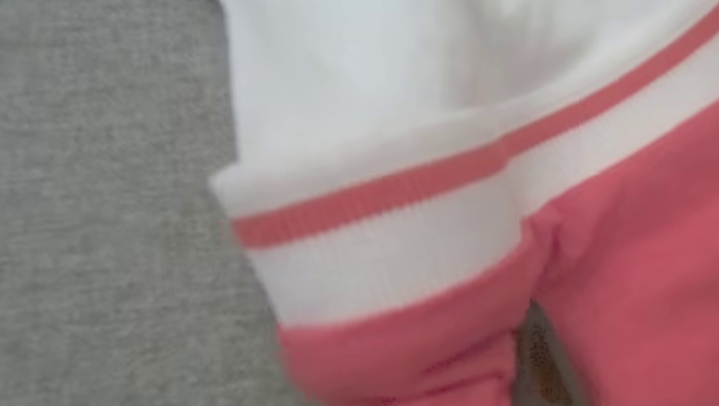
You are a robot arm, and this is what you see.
Estimate the camera's range to the spot at pixel x=240, y=21. Report lengths in inches. Digits only.
=> 4
Which one's further back, the spot at pixel x=159, y=125 or the spot at pixel x=375, y=89?
=> spot at pixel x=159, y=125
Which is farther from the spot the photo was taken from, the spot at pixel x=237, y=340 or the spot at pixel x=341, y=364?
=> spot at pixel x=237, y=340
